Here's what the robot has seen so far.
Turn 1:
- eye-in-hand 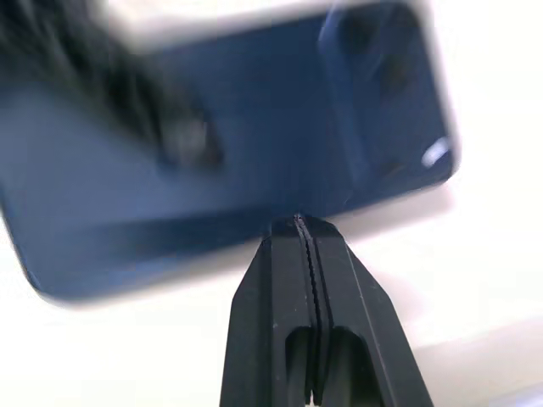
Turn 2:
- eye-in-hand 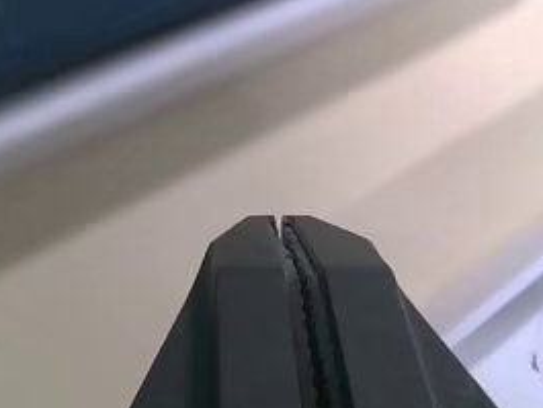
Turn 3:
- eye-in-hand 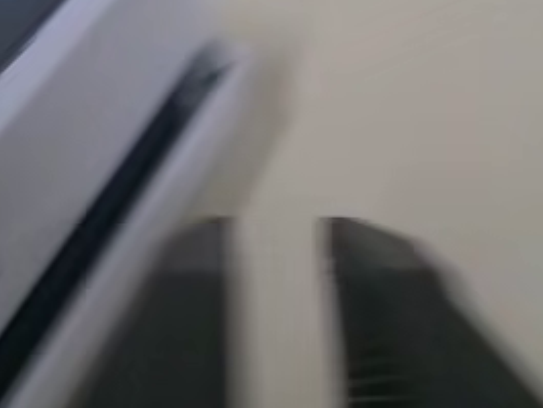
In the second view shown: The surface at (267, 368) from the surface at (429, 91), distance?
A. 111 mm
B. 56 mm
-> A
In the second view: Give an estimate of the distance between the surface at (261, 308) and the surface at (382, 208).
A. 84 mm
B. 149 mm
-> A
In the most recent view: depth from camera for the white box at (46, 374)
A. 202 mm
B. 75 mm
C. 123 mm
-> C
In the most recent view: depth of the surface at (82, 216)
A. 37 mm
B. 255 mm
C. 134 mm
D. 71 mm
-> C
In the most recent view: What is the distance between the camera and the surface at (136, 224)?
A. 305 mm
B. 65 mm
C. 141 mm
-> C
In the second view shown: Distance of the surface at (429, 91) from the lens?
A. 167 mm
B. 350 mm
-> A
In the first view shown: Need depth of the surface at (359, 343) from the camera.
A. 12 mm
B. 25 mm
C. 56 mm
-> C
